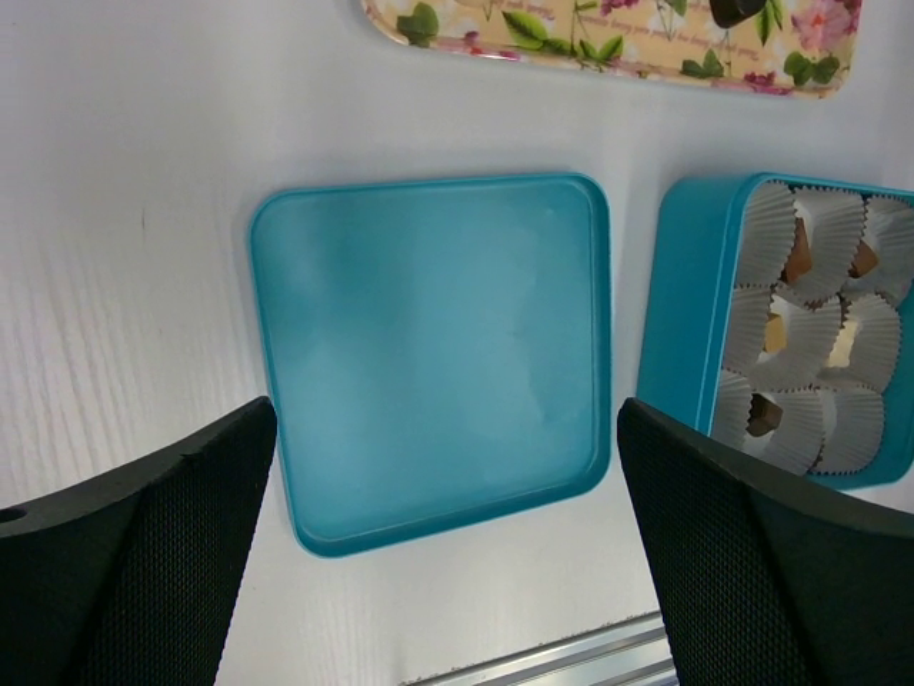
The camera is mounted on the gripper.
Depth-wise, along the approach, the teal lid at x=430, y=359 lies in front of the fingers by 10.2cm.
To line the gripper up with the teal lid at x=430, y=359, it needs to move 1.0cm left.
